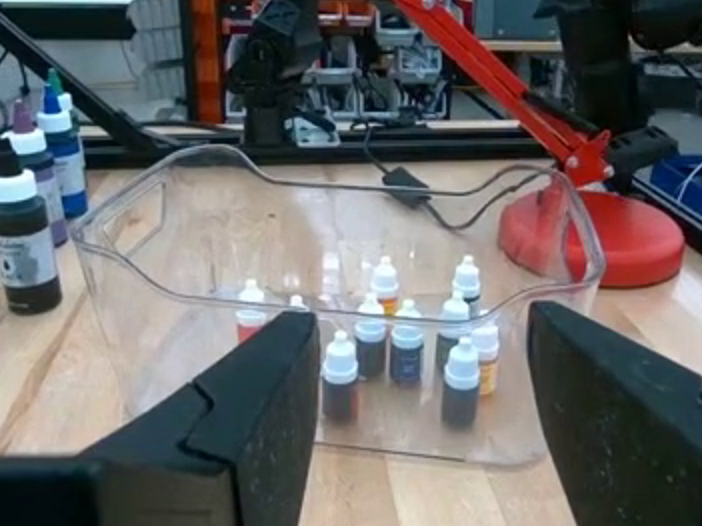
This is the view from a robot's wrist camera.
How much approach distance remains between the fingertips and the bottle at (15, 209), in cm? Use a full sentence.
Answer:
Measured along the approach axis, the fingertips are short of the bottle at (15, 209) by 29.6 cm.
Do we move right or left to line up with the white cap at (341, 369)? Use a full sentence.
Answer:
Relative to the end effector, the white cap at (341, 369) falls on the left.
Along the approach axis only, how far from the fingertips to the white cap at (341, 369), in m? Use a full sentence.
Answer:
In the gripper's forward direction, the gap from the tips to the white cap at (341, 369) measures 0.161 m.
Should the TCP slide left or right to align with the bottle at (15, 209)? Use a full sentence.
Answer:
For alignment with the bottle at (15, 209), the direction of travel is left.
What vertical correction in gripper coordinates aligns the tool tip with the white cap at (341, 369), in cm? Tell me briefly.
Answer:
You'd move 11.7 cm down.
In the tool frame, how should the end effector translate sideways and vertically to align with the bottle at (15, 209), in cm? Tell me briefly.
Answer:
Go 23.8 cm left and 8.7 cm down.
